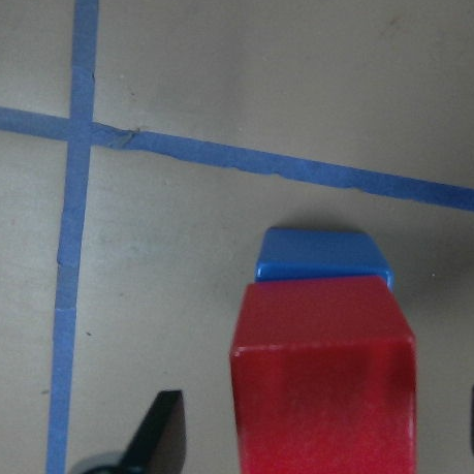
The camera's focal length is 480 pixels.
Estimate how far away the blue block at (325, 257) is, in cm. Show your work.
Real span ~ 4.8 cm
Edges: (259, 254), (386, 261)
Apparent span = sqrt((386 - 259)**2 + (261 - 254)**2) = 127 px
Distance = focal length * real span / apparent span = 480 * 4.8 / 127 = 18.1 cm
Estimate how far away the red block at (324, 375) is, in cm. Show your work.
Real span ~ 4.9 cm
Edges: (232, 375), (414, 375)
Apparent span = 414 - 232 = 182 px
Distance = focal length * real span / apparent span = 480 * 4.9 / 182 = 12.9 cm
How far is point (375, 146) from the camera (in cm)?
20.7
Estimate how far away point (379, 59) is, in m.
0.198
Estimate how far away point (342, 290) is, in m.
0.161
